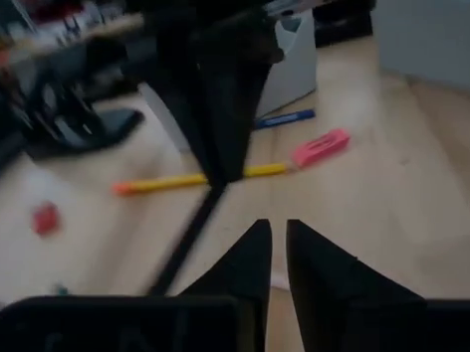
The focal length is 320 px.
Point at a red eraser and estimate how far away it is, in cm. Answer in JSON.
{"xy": [317, 149], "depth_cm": 27.9}
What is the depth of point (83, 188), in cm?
36.3
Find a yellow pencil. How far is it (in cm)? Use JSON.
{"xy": [139, 187], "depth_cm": 31.9}
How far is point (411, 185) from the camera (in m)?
0.225
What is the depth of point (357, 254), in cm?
19.8
